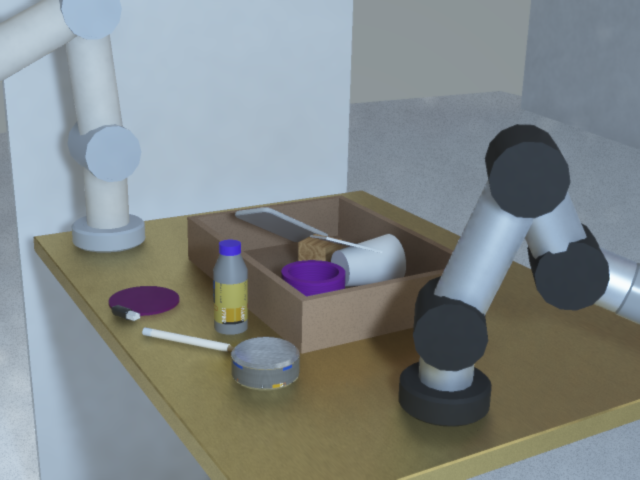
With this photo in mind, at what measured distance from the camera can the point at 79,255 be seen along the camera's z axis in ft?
4.948

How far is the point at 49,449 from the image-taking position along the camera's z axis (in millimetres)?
1830

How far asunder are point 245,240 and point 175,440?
2.162 feet

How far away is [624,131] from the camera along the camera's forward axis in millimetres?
5563

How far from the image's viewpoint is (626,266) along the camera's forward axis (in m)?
1.000

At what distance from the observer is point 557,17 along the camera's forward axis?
6.114 m

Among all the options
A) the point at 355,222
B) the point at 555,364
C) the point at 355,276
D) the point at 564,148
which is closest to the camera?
the point at 555,364

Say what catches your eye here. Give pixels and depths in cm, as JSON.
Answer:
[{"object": "plug", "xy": [124, 313], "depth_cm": 126.0}, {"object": "cup", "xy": [372, 261], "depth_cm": 134.8}]

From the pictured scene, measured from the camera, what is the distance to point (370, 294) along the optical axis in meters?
1.207

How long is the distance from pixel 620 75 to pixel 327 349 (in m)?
4.886

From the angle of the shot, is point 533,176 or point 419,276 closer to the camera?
point 533,176

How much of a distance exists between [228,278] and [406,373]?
0.948 ft

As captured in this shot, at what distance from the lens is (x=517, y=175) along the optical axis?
0.914 m

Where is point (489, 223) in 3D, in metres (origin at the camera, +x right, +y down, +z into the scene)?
(0.181, -0.018, 0.951)

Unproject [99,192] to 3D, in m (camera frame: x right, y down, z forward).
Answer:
(-0.376, -0.081, 1.512)

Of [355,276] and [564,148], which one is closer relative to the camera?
[355,276]

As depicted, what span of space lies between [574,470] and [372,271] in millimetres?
1094

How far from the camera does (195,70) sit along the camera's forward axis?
1.744m
